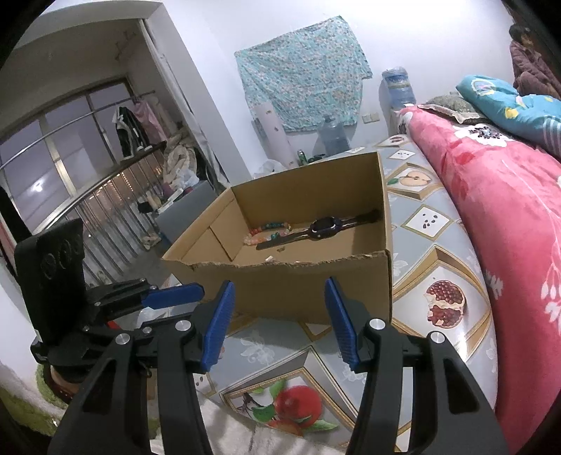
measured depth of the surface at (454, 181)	1.1 feet.
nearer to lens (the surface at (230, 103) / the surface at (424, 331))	The surface at (424, 331).
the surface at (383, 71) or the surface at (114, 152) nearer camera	The surface at (383, 71).
